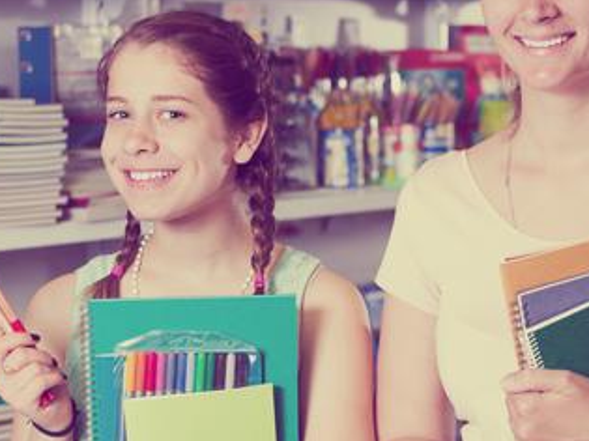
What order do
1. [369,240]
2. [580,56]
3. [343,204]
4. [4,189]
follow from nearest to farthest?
[580,56] < [4,189] < [343,204] < [369,240]

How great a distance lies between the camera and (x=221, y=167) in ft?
5.89

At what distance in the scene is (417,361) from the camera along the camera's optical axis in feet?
5.62

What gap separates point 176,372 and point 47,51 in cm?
142

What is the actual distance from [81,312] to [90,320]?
0.55 ft

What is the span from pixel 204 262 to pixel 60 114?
1.03 metres

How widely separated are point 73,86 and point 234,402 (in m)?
1.43

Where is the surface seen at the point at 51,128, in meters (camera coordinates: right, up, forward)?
(-0.39, 0.15, 2.77)

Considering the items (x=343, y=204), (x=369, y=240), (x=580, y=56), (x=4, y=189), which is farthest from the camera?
(x=369, y=240)

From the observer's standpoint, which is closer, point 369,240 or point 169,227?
point 169,227

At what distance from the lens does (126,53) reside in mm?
1818

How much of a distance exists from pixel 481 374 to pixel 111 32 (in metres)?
1.59

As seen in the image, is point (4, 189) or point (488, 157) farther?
point (4, 189)

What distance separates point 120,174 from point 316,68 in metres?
1.67

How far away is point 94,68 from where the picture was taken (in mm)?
2999

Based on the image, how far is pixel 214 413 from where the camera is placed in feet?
5.45

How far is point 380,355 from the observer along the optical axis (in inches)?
69.1

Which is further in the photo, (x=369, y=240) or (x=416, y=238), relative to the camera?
(x=369, y=240)

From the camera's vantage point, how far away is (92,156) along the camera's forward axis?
2912 millimetres

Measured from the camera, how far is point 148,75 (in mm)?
1785

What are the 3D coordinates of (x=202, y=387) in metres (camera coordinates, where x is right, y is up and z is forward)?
(-0.09, -0.16, 1.67)

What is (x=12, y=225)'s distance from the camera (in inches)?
107

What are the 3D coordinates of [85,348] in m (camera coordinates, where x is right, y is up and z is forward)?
(-0.22, -0.14, 1.82)
